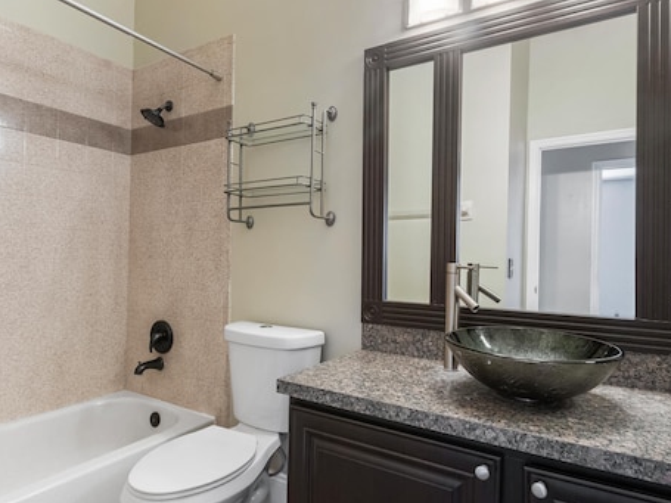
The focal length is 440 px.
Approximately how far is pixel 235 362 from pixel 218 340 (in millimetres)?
330

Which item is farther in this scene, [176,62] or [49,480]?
[176,62]

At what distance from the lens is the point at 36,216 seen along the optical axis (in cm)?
206

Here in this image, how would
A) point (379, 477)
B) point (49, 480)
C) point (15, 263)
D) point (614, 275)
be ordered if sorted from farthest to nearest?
point (15, 263), point (49, 480), point (614, 275), point (379, 477)

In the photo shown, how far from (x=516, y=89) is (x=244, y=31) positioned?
1.28 m

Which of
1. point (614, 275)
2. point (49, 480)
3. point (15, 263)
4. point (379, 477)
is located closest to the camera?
point (379, 477)

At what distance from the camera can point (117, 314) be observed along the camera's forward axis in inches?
95.8

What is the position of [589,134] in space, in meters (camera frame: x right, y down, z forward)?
(0.76, -0.35, 1.30)

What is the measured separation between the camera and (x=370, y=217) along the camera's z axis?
164 cm

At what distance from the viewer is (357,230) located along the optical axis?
5.59 ft

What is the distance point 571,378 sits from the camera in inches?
37.3

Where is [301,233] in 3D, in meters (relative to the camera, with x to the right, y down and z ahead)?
(-0.15, -0.08, 1.85)

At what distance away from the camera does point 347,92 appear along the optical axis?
1.71 m

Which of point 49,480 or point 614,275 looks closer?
point 614,275

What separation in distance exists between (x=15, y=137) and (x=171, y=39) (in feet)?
3.03

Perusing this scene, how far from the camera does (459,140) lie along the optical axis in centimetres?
149

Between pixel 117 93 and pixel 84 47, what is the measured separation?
0.87ft

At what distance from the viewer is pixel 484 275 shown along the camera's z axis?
4.79 feet

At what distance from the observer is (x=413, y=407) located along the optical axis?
3.34 ft

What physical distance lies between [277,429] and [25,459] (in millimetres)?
1202

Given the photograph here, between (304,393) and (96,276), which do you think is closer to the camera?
(304,393)

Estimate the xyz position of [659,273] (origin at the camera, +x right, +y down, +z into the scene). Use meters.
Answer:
(0.87, 0.06, 1.19)

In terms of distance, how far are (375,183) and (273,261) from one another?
600mm
